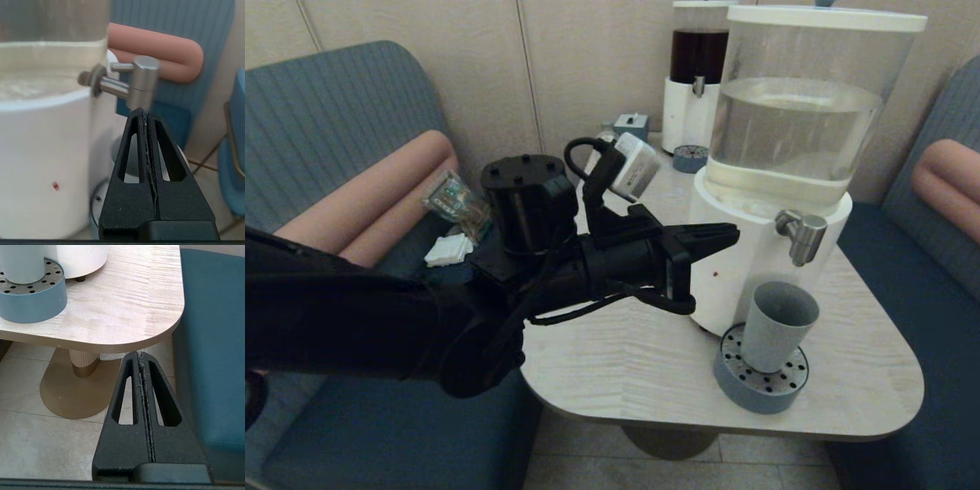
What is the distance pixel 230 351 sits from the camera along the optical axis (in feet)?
2.458

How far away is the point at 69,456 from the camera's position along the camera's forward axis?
0.910 metres

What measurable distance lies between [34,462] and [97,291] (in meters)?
0.787

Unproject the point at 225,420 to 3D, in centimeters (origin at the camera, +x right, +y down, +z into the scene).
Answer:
(27.3, 14.0, 58.4)

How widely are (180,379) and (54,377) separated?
0.671 metres

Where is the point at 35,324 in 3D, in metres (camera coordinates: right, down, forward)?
(-0.136, -0.066, 0.334)

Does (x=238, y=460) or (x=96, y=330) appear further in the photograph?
(x=238, y=460)

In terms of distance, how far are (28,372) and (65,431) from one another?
412 millimetres

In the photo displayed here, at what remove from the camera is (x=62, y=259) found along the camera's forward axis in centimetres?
37.3

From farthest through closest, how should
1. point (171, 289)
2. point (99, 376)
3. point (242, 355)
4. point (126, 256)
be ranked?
point (99, 376), point (242, 355), point (126, 256), point (171, 289)

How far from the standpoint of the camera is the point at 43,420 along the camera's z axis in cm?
100.2

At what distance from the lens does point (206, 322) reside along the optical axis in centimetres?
84.1

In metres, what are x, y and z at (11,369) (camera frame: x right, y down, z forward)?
(-0.611, 0.010, 1.175)

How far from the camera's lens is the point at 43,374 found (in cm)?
116.6

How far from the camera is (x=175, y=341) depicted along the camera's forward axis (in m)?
1.053

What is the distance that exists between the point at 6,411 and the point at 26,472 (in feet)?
1.023

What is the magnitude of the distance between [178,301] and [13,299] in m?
0.269

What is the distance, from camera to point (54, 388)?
112.4 cm

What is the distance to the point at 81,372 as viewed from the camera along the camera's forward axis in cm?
115.7

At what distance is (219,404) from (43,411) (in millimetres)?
780

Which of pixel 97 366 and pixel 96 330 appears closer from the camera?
pixel 96 330

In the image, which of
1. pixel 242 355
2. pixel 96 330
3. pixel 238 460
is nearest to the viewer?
pixel 96 330
